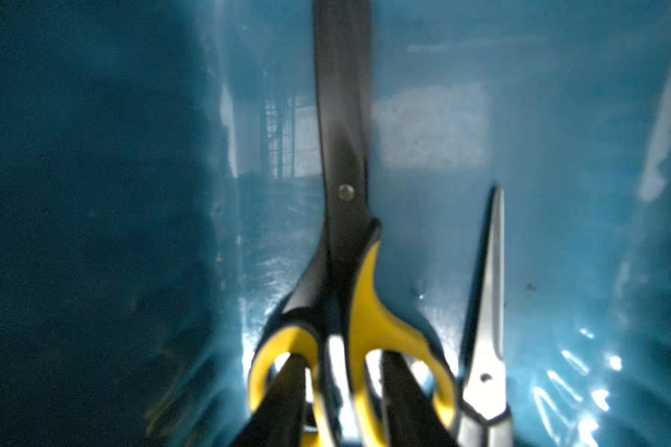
Compute the lateral displacement of the yellow-and-black scissors seen at [334, 284] from the center of the fingertips. In centimetres, please. Roughly is fine. Answer in a sentence.
Answer:
I need to move sideways to line up with the yellow-and-black scissors seen at [334, 284], and the move is 1 cm to the left.
As the gripper's camera sees it, which way, up or down, to aim at the yellow-and-black scissors seen at [334, 284]? Answer in a sentence.
Answer:
To be aimed dead at the yellow-and-black scissors seen at [334, 284], I should move in my camera view up.
